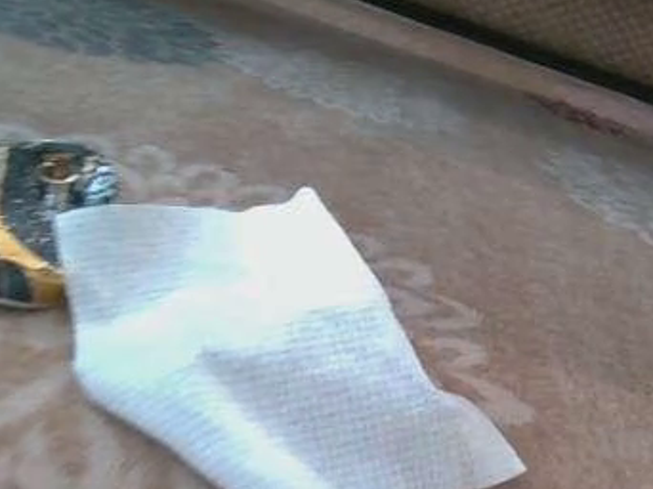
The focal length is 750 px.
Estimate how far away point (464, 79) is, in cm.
130.0
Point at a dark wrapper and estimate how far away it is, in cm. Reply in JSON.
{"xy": [2, 220], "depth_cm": 34.5}
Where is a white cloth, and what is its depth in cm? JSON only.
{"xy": [262, 358], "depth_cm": 29.8}
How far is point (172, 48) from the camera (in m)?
0.838
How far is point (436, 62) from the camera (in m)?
1.374
